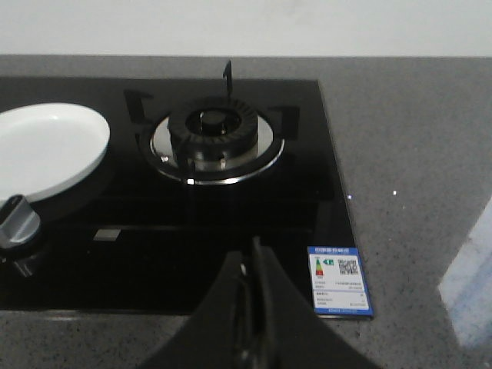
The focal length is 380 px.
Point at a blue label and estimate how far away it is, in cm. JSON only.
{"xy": [338, 280], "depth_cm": 32.7}
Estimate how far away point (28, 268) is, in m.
0.340
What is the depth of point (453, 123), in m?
0.517
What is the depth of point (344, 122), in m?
0.520
